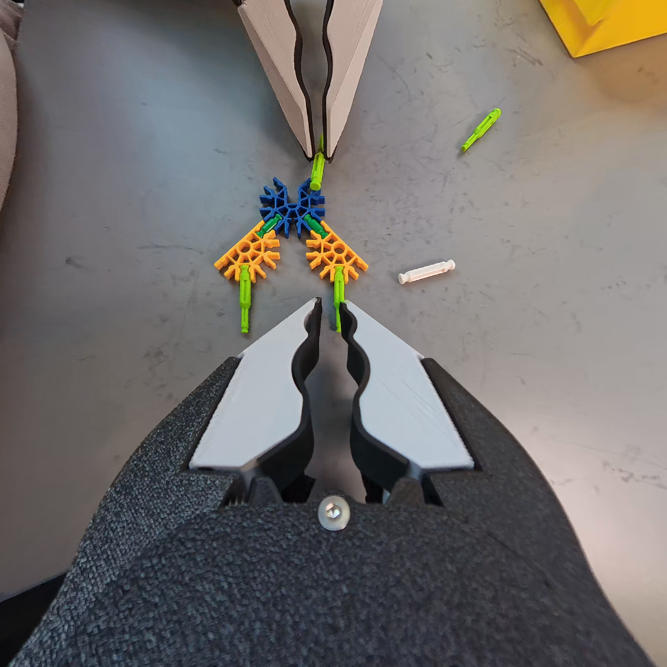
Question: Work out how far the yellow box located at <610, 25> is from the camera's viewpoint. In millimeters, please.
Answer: 177 millimeters

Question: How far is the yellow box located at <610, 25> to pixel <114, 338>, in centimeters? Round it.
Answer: 35 centimeters

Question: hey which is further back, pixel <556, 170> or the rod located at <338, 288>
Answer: Pixel <556, 170>

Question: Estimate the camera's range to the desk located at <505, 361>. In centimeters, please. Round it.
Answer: 16 centimeters

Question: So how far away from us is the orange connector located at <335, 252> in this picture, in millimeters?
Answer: 156 millimeters

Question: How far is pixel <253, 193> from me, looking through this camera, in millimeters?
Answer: 167 millimeters

